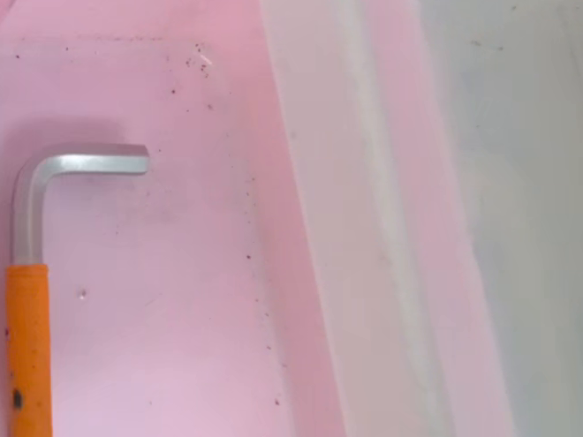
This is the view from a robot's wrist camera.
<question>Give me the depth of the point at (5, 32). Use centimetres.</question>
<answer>14.7</answer>
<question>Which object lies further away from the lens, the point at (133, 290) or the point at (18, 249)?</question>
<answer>point at (133, 290)</answer>
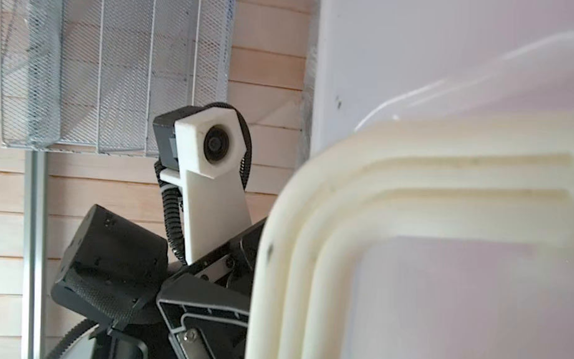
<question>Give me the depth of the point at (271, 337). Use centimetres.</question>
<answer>8.0</answer>
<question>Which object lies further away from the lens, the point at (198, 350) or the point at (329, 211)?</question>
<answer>point at (198, 350)</answer>
